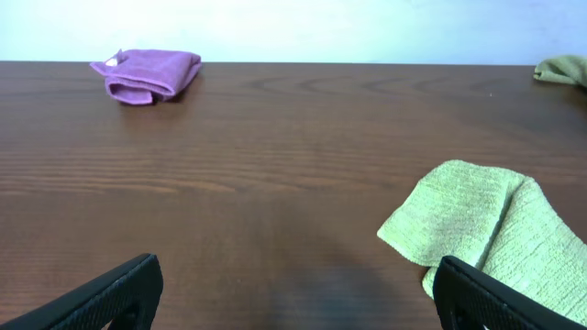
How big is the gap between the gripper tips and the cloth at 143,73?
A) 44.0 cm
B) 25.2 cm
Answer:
A
